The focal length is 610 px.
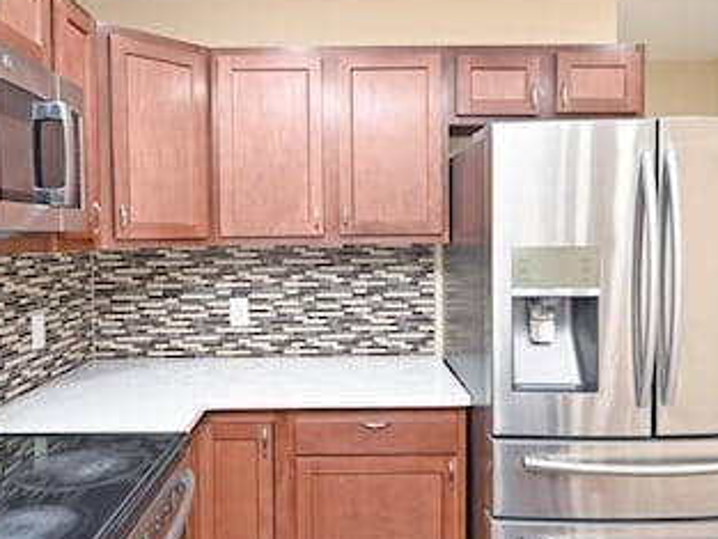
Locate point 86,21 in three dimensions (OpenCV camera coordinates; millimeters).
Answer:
(-840, -761, 1818)

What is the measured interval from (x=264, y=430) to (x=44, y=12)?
1.40m

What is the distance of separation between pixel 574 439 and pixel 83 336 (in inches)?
78.2

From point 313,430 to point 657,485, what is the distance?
105 cm

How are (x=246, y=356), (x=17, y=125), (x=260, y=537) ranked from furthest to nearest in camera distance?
(x=246, y=356) → (x=260, y=537) → (x=17, y=125)

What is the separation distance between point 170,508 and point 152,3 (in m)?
2.08

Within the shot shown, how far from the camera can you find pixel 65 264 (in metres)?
2.41

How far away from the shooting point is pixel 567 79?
243 centimetres

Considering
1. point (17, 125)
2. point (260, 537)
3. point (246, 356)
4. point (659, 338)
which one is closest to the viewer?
point (17, 125)

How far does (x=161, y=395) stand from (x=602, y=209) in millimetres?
1537

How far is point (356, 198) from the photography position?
7.93 ft

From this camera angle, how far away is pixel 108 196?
1.98 metres

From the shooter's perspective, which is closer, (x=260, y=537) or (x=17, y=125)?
(x=17, y=125)

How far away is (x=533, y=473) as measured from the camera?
1.82 meters

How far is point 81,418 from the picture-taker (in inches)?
70.8

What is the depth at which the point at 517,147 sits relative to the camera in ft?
5.80

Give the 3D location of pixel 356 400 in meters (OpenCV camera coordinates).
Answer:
(-0.01, 0.44, 2.05)

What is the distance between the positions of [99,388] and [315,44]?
1.61 m

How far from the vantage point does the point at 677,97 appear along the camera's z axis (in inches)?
152

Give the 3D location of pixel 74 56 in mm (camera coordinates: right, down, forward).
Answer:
(-832, -623, 1729)

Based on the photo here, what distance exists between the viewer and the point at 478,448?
199 cm

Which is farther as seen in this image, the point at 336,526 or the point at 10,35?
the point at 336,526

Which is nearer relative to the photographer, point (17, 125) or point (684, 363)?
point (17, 125)
